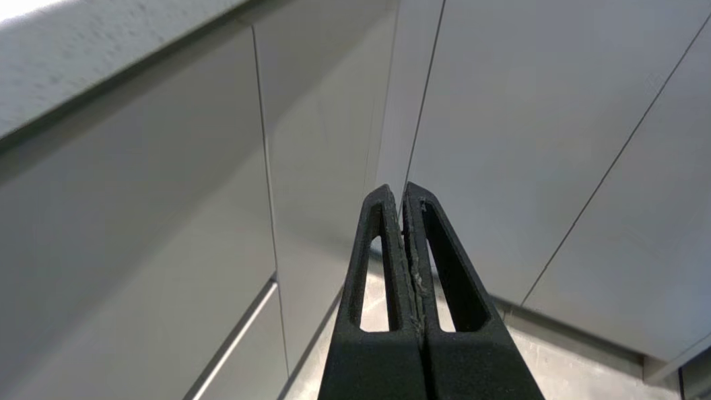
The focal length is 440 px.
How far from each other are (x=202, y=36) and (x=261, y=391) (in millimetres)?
598

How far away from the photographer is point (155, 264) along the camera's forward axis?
34.3 centimetres

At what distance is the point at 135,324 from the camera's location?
1.136 feet

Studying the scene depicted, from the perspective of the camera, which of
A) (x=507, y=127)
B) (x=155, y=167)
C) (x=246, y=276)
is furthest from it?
(x=507, y=127)

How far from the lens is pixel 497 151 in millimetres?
752

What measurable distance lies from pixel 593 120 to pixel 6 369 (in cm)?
71.9

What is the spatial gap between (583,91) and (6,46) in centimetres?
65.9

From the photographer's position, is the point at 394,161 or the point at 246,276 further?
the point at 394,161

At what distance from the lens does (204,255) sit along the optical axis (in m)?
0.404

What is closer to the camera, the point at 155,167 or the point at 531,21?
the point at 155,167

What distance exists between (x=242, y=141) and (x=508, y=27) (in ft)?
1.419

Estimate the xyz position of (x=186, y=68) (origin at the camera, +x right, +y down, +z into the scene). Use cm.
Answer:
(-11.5, -8.9, 29.9)

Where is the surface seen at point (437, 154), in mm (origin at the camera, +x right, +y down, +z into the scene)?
(151, -85, 812)

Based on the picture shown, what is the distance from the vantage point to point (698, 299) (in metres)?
0.766

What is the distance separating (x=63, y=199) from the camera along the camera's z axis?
247mm

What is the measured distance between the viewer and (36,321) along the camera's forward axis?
0.257 meters

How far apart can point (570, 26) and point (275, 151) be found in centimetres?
43.1

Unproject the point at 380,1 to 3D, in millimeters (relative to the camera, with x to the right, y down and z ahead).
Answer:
(30, -248, 551)

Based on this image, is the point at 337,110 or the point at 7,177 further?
the point at 337,110

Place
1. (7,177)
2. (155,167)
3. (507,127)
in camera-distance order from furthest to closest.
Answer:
(507,127)
(155,167)
(7,177)

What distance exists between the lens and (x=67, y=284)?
0.270m

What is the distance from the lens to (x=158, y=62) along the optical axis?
27.6 cm

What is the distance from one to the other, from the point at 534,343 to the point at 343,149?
2.336 feet
